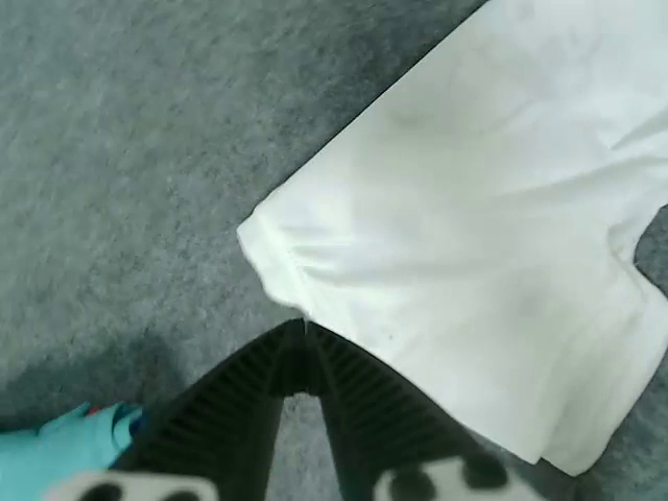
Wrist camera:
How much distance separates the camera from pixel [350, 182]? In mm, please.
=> I'd estimate 274 mm.
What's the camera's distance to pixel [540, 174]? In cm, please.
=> Roughly 25.3 cm from the viewpoint.
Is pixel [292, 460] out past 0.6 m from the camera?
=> no
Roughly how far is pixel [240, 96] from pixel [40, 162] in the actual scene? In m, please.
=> About 0.147 m.
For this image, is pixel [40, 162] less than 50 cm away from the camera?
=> yes
